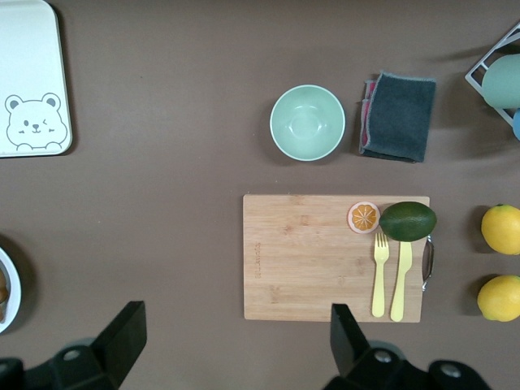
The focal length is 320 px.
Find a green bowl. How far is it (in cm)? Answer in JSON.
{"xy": [307, 115], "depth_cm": 53.7}
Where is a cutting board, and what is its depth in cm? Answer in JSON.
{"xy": [307, 263], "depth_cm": 57.4}
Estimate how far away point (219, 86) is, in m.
0.554
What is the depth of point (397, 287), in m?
0.568
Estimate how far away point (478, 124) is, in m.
0.541
